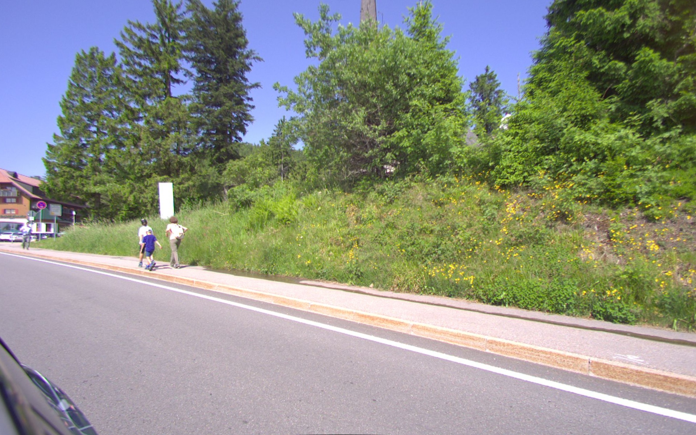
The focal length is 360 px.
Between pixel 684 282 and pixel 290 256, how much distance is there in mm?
8403

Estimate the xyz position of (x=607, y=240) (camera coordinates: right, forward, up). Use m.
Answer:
(4.79, 6.54, -0.43)

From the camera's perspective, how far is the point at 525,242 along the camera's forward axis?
7.25m

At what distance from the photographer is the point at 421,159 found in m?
11.1

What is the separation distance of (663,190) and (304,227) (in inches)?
350

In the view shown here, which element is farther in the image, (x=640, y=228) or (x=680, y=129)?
(x=680, y=129)

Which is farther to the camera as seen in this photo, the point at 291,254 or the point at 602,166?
the point at 291,254

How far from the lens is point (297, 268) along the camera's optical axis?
10.2 m

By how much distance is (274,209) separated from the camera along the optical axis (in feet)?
44.3

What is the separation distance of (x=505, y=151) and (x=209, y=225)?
39.5 feet

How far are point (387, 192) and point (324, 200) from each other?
2.88 metres

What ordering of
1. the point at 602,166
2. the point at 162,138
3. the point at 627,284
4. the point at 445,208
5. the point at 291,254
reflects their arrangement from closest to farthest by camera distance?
the point at 627,284, the point at 602,166, the point at 445,208, the point at 291,254, the point at 162,138

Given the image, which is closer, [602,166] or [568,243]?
[568,243]

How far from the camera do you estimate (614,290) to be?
18.1ft

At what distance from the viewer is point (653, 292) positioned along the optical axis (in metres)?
5.24

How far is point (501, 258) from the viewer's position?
7.29m

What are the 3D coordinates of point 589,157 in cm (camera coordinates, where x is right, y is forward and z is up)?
(552, 809, 128)

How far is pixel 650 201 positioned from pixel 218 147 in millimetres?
32813

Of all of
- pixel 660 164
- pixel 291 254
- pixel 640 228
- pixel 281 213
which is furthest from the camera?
pixel 281 213

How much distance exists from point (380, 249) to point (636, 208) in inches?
206

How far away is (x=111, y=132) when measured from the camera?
1311 inches

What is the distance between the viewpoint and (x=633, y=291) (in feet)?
17.6

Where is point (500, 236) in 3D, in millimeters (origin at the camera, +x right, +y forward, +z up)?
(3424, 7835, -421)
